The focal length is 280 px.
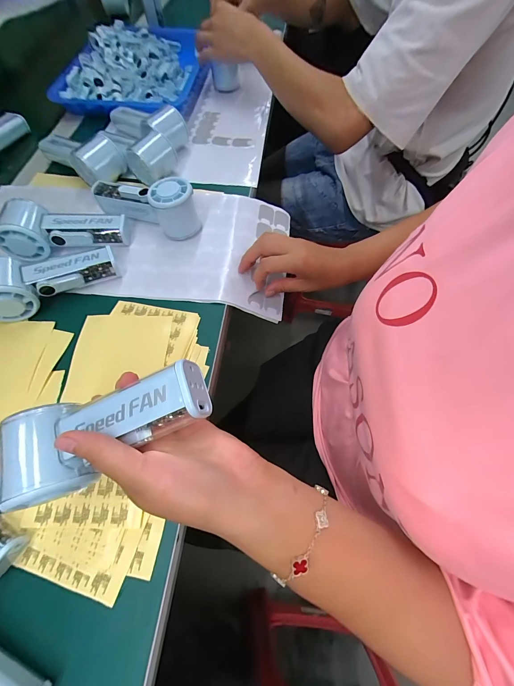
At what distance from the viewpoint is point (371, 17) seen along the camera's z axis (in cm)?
66.2

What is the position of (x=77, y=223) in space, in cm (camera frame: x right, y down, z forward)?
(-23.6, -15.6, 37.3)

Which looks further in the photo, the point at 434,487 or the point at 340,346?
the point at 340,346

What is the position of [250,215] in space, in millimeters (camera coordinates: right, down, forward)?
(-10, -191, 425)

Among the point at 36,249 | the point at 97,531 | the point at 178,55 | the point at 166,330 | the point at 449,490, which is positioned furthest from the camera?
the point at 178,55

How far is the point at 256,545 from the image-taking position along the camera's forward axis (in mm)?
161

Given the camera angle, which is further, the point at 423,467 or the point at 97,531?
the point at 97,531

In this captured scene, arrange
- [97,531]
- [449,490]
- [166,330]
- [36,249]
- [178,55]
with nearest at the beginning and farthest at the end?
[449,490] → [97,531] → [166,330] → [36,249] → [178,55]

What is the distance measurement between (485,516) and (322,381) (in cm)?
24.8

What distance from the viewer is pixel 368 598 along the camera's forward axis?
0.17m

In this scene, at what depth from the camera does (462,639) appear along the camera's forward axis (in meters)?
0.18

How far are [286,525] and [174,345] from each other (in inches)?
8.75

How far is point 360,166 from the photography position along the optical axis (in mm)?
644

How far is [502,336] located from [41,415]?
11.73 inches

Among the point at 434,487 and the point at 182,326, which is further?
the point at 182,326

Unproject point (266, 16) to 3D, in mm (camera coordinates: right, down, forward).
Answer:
(19, -687, 597)

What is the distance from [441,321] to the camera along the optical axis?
0.628ft

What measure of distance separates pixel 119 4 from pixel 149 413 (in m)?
1.22

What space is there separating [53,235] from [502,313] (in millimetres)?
469

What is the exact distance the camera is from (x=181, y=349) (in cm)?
32.8

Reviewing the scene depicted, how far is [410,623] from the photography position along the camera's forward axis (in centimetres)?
17.9

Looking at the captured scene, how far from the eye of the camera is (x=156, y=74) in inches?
23.04

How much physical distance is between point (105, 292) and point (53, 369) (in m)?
0.11
